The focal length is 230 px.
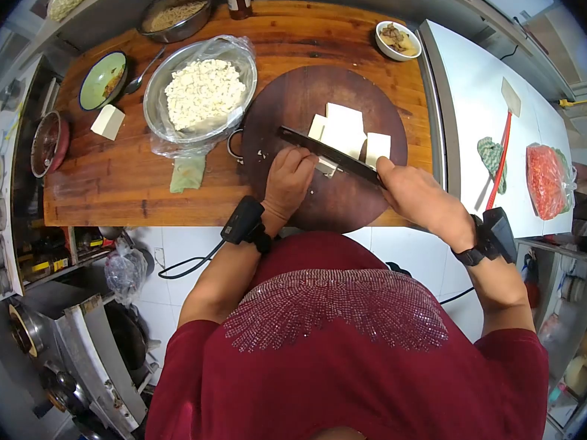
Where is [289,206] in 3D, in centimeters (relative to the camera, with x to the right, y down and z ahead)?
(-0.7, -2.2, 36.8)

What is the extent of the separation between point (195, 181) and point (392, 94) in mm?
492

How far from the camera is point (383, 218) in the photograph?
439mm

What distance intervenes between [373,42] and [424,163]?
0.346 m

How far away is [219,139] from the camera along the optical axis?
40.5cm

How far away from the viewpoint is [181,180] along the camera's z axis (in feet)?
1.398

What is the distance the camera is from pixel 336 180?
429 mm

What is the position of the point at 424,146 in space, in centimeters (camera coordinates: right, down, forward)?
(31.5, -17.9, 47.0)

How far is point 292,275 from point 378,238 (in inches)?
44.04

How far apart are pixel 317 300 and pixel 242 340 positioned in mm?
72

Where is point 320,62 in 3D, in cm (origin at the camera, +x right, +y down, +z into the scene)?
(6.4, -37.1, 44.4)

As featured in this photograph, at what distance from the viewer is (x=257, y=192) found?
1.384 feet

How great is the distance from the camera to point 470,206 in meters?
0.404

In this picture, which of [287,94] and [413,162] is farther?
[413,162]

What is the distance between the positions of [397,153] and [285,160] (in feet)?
0.814

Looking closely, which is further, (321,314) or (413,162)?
(413,162)

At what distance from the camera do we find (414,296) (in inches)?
7.50

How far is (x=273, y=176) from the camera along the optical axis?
1.186 feet

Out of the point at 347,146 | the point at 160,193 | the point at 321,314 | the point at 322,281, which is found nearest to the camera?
the point at 321,314

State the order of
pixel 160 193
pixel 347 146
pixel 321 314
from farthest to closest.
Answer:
pixel 160 193 → pixel 347 146 → pixel 321 314

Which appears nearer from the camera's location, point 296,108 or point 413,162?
point 296,108

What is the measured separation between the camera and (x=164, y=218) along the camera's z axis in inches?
18.01

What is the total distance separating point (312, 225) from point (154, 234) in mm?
1173
